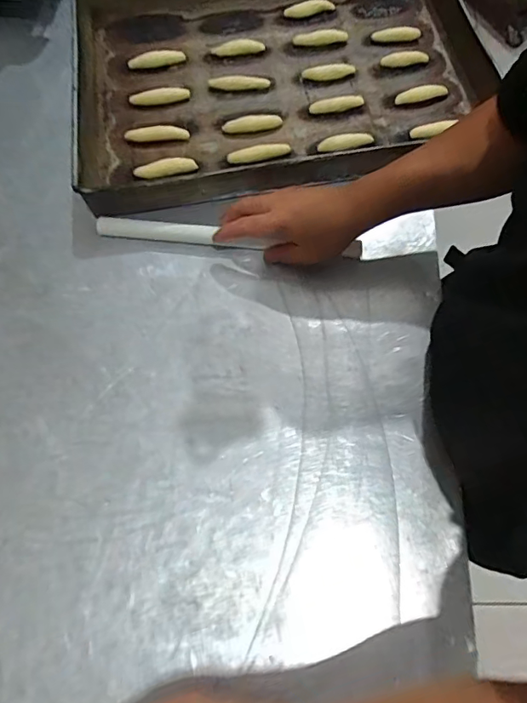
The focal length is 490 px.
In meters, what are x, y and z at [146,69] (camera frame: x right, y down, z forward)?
(-0.152, -0.374, 0.619)

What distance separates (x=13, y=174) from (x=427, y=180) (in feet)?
1.586

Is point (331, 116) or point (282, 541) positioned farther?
point (331, 116)

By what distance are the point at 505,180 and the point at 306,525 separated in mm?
363

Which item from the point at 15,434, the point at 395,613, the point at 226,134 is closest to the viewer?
the point at 395,613

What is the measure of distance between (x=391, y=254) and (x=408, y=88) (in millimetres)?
244

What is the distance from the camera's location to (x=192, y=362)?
1.658 feet

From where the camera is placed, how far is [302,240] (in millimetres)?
476

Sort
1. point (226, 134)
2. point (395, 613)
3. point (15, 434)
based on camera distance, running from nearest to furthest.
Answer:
point (395, 613) < point (15, 434) < point (226, 134)

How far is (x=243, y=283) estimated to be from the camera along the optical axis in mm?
528

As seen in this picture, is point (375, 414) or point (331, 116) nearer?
point (375, 414)

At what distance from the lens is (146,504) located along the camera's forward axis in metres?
0.470

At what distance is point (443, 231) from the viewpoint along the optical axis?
24.32 inches

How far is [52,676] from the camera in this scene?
0.434 metres

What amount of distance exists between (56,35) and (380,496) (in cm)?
70.7

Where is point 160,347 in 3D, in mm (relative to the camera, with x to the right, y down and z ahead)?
(-100, -8, 511)

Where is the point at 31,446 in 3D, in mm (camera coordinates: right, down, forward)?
(-205, 80, 491)

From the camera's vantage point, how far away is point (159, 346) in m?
0.511

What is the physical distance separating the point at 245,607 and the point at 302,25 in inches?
27.32

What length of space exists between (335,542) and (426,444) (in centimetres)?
12.1

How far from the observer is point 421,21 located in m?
0.619

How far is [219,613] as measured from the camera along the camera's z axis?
1.454ft

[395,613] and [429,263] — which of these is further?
[429,263]
